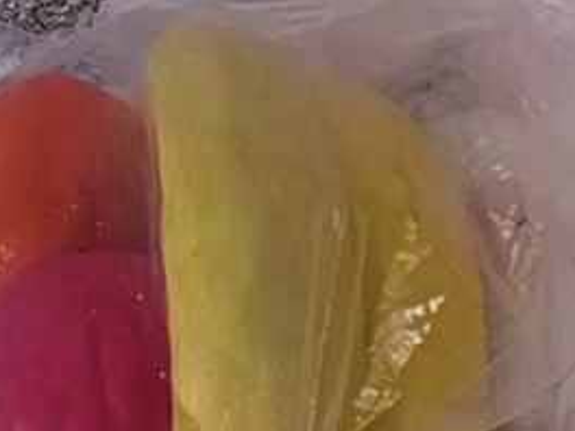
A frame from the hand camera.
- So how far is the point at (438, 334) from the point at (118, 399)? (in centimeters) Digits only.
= 6.6
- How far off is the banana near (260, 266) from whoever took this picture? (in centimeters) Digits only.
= 11.5
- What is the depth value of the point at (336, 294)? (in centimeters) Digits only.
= 11.9
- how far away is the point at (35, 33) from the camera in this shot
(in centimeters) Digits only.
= 33.8
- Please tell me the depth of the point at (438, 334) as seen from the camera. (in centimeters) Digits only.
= 12.6
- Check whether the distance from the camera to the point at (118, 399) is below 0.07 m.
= no
